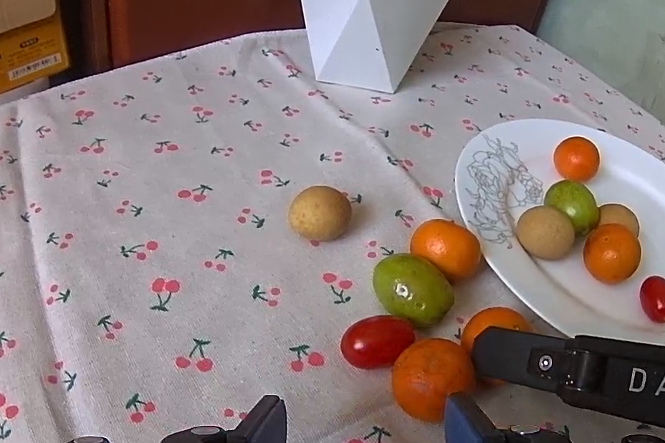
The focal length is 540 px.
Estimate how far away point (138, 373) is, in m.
0.192
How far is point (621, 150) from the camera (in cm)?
34.7
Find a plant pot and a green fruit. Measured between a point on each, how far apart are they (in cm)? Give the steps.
Plant pot: pixel (365, 33), depth ≈ 32.2 cm
Green fruit: pixel (412, 289), depth ≈ 22.0 cm
Difference across the image ≈ 16.4 cm
Depth difference = 32.2 − 22.0 = 10.2 cm
Distance = √(difference across the image² + depth difference²) = √(16.4² + 10.2²) = 19.3 cm
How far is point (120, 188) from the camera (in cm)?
25.6
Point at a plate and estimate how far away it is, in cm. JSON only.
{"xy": [504, 172], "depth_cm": 30.7}
